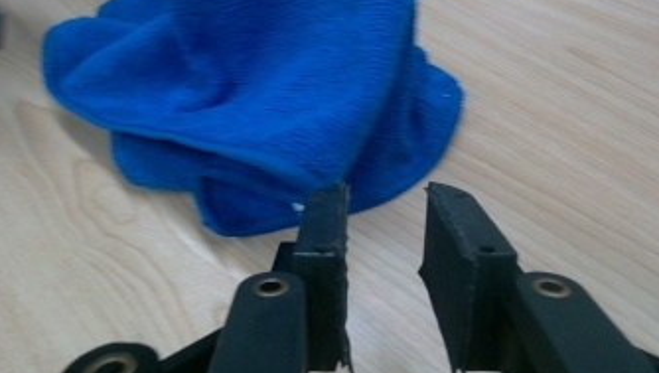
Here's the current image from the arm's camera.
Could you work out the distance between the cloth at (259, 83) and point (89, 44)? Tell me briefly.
Close to 0.091 m.
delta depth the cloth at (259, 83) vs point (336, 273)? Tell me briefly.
About 0.090 m further away.
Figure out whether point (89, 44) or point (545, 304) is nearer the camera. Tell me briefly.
Point (545, 304), by the look of it.
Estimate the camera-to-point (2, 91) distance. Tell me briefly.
Around 0.221 m.
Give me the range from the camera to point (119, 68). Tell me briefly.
Roughly 0.178 m.
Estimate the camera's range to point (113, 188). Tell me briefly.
Roughly 0.181 m.
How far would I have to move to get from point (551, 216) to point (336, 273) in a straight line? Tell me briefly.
Roughly 0.128 m.
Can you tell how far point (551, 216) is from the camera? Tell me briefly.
Maybe 0.166 m.
